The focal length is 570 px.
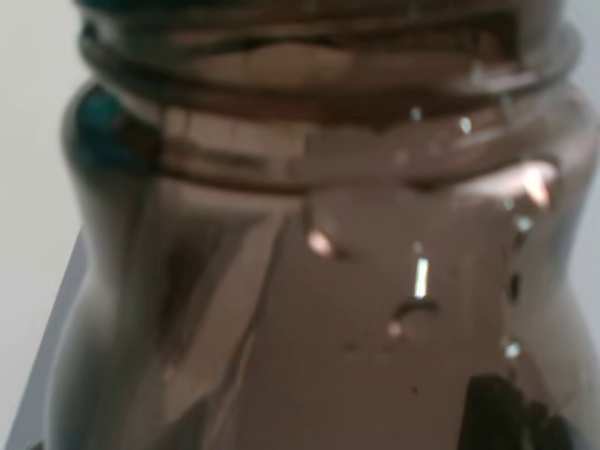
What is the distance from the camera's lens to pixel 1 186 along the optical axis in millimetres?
260
